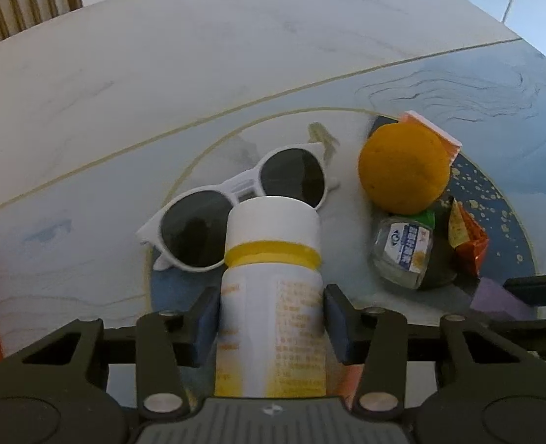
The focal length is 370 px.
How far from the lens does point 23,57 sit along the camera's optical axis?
0.314 metres

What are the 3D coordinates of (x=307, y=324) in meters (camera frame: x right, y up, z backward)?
(0.013, -0.037, -0.131)

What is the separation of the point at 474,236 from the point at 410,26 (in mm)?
292

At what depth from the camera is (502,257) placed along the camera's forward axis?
0.203 m

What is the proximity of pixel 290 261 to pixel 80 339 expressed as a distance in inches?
3.29

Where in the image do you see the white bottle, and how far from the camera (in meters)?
(271, 268), 0.139 meters

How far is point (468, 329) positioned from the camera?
0.282ft

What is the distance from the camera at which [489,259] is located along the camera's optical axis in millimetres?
203

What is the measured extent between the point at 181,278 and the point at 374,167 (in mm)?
120

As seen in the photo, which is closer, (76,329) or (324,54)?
(76,329)

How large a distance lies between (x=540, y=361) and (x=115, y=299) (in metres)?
0.190

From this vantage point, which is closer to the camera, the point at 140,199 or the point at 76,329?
the point at 76,329

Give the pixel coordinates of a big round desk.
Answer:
[187, 42]

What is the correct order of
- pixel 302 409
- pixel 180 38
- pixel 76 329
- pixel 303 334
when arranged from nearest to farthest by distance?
pixel 302 409, pixel 76 329, pixel 303 334, pixel 180 38

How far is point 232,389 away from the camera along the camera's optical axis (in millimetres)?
117

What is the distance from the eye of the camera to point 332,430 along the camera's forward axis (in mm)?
53

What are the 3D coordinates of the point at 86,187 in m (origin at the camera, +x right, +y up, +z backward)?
(-0.125, 0.022, -0.223)

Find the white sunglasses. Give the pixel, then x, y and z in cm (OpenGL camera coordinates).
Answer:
(197, 228), at (-3.9, -0.3, -18.9)

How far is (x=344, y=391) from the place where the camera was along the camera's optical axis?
0.524ft

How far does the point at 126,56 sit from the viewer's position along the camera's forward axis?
30.5cm
